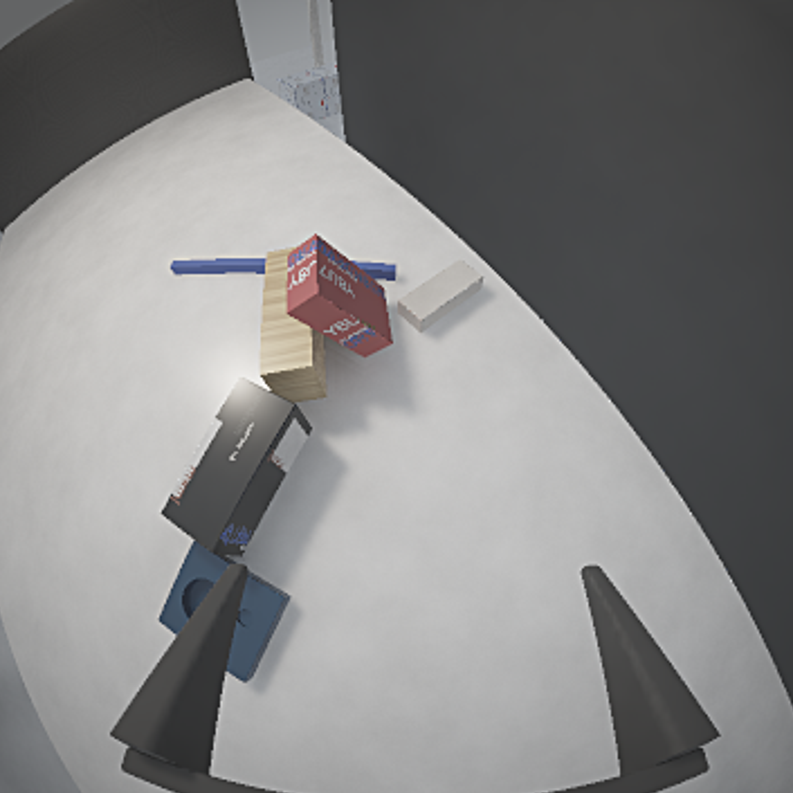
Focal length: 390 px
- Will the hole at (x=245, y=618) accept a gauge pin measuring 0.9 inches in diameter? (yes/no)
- no
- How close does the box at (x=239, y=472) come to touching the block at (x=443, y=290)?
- 4.7 inches
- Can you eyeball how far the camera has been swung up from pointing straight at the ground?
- 25 degrees
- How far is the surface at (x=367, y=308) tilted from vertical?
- 32 degrees
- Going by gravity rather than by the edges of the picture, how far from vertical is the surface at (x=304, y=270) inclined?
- 59 degrees
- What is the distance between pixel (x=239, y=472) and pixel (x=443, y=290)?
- 8.6 inches
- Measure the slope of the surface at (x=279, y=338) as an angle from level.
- 0 degrees
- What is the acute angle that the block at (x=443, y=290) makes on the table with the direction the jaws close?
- 43 degrees
